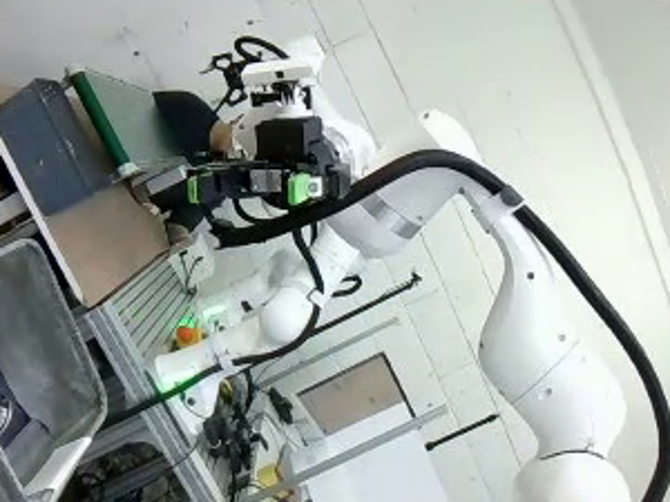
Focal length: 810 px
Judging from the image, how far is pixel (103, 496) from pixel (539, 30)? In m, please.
Looks like 2.51 metres.
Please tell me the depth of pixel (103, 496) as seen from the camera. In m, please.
I'd say 2.25 metres.
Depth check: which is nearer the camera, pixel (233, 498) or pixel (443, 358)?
It looks like pixel (233, 498) is nearer.
